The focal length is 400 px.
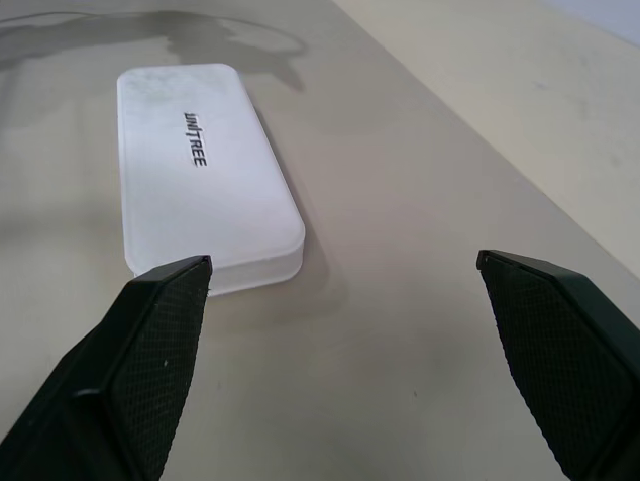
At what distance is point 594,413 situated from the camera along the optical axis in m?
0.063

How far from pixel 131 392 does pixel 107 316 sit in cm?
1.3

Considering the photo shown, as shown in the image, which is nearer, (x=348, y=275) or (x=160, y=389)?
(x=160, y=389)

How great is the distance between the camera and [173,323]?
0.246 ft

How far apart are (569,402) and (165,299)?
0.073m

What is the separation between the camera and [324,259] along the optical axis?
0.737 feet

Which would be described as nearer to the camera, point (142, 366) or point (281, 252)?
point (142, 366)

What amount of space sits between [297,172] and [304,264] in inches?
3.18

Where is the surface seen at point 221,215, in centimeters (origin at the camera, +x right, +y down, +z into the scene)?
(-5.0, -1.3, 20.3)

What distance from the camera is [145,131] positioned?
23.6cm

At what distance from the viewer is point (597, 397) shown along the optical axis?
0.204 feet

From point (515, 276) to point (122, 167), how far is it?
203mm

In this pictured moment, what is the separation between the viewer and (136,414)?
0.200 feet

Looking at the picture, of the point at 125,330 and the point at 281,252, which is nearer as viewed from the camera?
the point at 125,330

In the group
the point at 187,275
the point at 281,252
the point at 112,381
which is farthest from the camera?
the point at 281,252

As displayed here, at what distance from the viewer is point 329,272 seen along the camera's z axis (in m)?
0.218

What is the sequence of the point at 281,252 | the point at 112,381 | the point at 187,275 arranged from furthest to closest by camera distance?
the point at 281,252 → the point at 187,275 → the point at 112,381

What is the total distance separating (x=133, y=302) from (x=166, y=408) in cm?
2.0

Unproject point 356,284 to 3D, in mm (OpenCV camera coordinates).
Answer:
(19, 23, 213)

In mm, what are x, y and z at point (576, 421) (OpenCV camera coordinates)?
(43, 30, 66)

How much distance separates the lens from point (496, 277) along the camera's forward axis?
0.313 feet

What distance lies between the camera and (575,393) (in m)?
0.066
